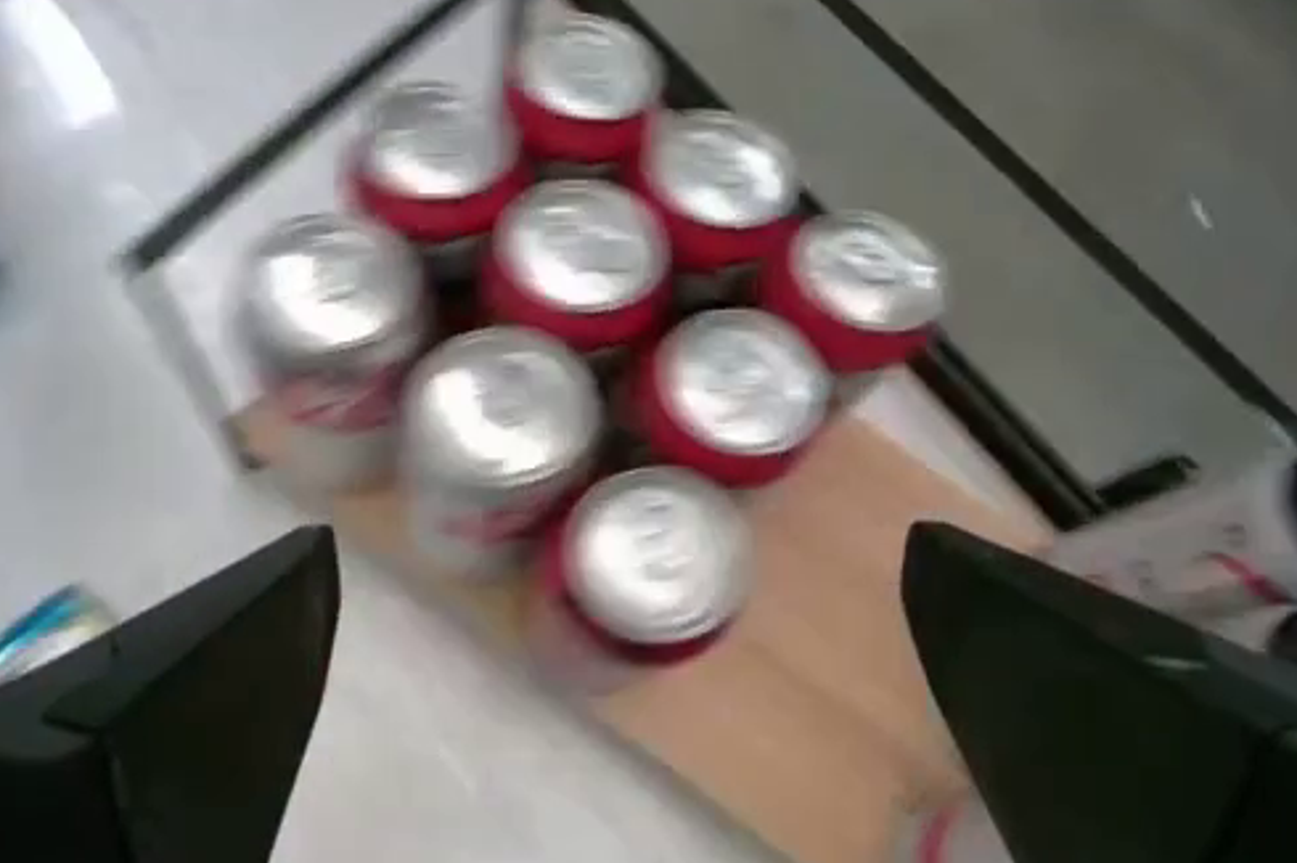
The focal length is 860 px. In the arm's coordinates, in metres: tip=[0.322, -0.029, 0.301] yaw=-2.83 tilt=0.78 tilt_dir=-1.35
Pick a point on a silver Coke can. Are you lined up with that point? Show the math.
Silver Coke can: pixel (636, 604)
Spot straight below the gripper: (502, 747)
Offset right in the picture ~ 0.031 m
Offset up in the picture ~ 0.029 m
Picture right, in the arm's axes = (cos(yaw), sin(yaw)) = (cos(-2.83), sin(-2.83)) = (-0.952, -0.307)
Picture up, in the arm's axes = (-sin(yaw), cos(yaw)) = (0.307, -0.952)
Move = offset right * picture right + offset up * picture up = 0.031 * (-0.952, -0.307) + 0.029 * (0.307, -0.952) = (-0.021, -0.037) m
Target = tip + move = (0.322, -0.029) + (-0.021, -0.037) = (0.301, -0.066) m
Length of the move = sqrt((-0.021)**2 + (-0.037)**2) = 0.043 m
Lined up (within 0.02 m)? 0.043 >= 0.02, so no
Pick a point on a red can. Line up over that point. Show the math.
Red can: pixel (583, 91)
Spot straight below the gripper: (502, 747)
Offset right in the picture ~ 0.017 m
Offset up in the picture ~ 0.223 m
Picture right, in the arm's axes = (cos(yaw), sin(yaw)) = (cos(-2.83), sin(-2.83)) = (-0.952, -0.307)
Picture up, in the arm's axes = (-sin(yaw), cos(yaw)) = (0.307, -0.952)
Move = offset right * picture right + offset up * picture up = 0.017 * (-0.952, -0.307) + 0.223 * (0.307, -0.952) = (0.052, -0.218) m
Target = tip + move = (0.322, -0.029) + (0.052, -0.218) = (0.374, -0.247) m
Length of the move = sqrt(0.052**2 + (-0.218)**2) = 0.224 m
Lined up before moving (within 0.02 m)? 0.224 >= 0.02, so no
